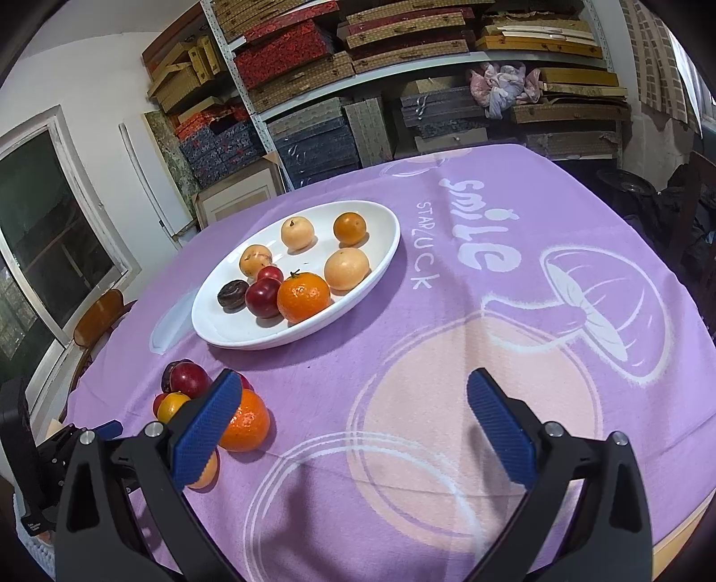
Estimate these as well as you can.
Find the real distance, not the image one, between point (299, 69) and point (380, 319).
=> 130.2cm
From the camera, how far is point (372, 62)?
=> 89.2cm
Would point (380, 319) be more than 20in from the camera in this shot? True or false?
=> false
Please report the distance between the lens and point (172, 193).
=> 133.9cm
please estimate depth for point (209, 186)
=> 139.2cm
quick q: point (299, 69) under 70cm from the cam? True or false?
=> false
